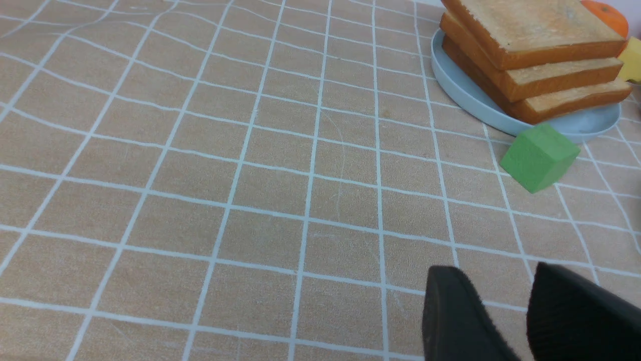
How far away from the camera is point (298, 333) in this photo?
0.749 ft

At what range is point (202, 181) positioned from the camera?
284 mm

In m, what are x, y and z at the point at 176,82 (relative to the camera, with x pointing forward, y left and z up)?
(0.347, 0.112, 0.079)

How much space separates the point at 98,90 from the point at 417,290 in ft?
0.838

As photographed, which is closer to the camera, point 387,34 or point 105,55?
point 105,55

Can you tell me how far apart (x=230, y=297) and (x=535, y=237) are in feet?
0.686

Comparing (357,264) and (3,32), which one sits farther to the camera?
(3,32)

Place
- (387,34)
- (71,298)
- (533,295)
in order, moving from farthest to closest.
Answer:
(387,34) → (71,298) → (533,295)

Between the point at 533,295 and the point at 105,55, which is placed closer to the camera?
the point at 533,295

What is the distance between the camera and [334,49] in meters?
0.429

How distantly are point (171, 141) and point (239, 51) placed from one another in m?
0.129

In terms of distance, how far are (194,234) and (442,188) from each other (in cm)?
17.5

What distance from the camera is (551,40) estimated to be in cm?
37.7

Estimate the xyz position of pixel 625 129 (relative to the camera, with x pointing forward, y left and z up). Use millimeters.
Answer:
(440, -293, 55)

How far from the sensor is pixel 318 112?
358 mm

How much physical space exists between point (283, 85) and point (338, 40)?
0.340 ft

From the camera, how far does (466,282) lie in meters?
0.105

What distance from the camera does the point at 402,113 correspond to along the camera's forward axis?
1.250 ft

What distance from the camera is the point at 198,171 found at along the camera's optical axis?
0.948 ft

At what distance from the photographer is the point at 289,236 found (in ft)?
0.881

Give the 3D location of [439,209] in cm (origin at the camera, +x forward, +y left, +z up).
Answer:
(31.1, -8.0, -1.6)

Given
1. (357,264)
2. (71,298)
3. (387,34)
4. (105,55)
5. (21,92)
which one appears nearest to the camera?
(71,298)
